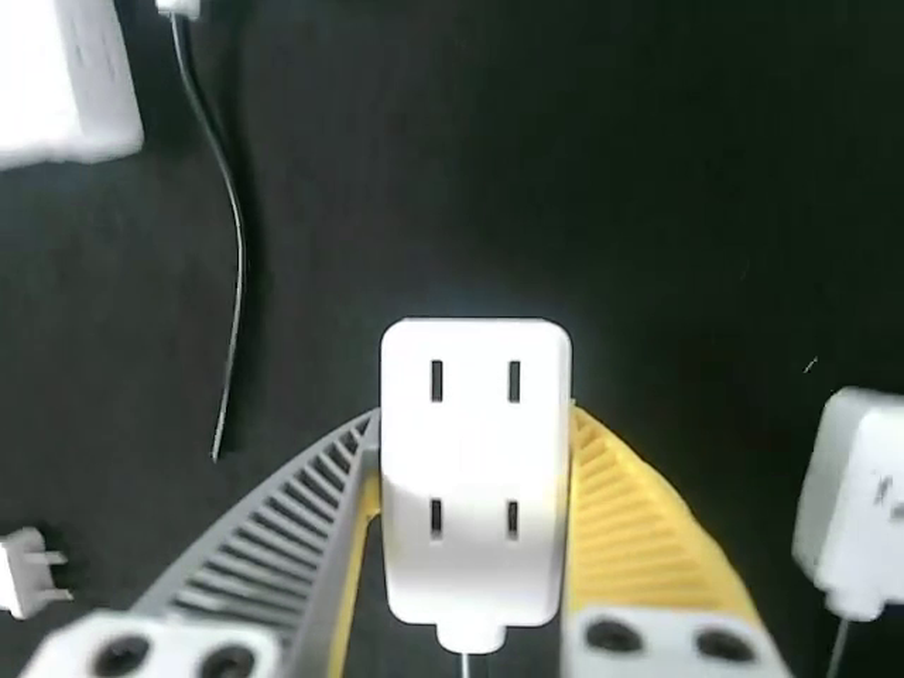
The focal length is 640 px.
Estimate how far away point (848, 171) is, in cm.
16.3
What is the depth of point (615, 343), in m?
0.175
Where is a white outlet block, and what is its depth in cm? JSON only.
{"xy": [475, 479], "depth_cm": 11.1}
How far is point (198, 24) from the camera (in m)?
0.176
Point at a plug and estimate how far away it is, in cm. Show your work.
Location: (28, 571)
Opposite edges: (36, 530), (36, 612)
Size in the image = 612 - 530 = 82 px
True size ~ 2.5 cm
Distance from the camera = focal length * true size / size in the image = 640 * 2.5 / 82 = 19.5 cm
